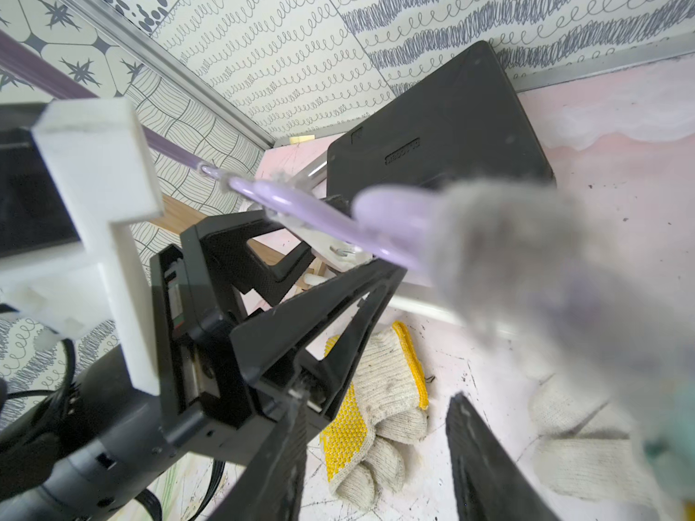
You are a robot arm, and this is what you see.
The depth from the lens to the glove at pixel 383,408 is 0.282m.
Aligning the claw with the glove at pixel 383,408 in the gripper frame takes 0.007m right and 0.168m down.
